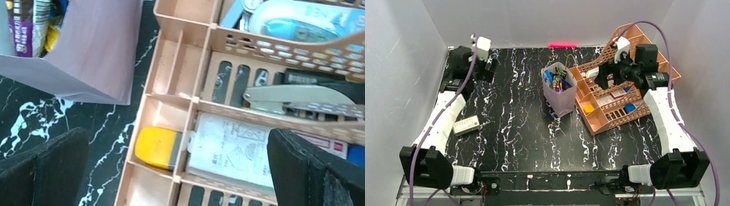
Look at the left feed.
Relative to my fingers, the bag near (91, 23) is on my left.
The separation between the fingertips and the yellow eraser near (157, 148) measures 20.5 centimetres.
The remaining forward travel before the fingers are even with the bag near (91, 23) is 12.9 centimetres.
